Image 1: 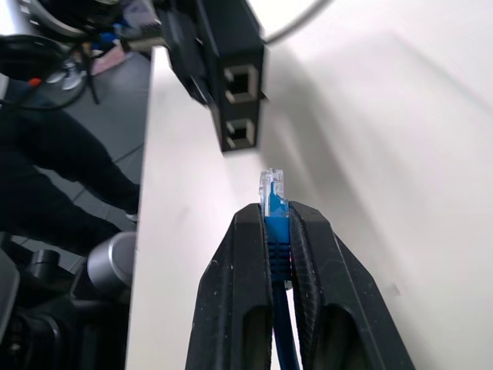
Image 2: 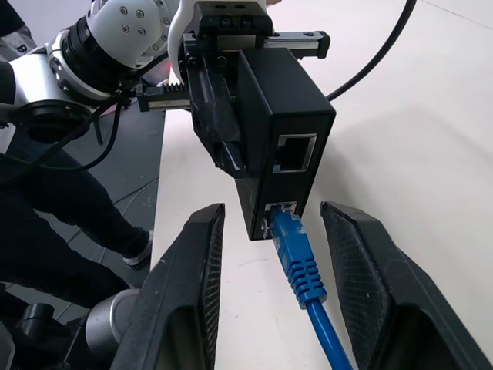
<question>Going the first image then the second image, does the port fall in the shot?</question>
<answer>Yes.</answer>
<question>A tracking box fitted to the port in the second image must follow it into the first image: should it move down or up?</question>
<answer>Up.</answer>
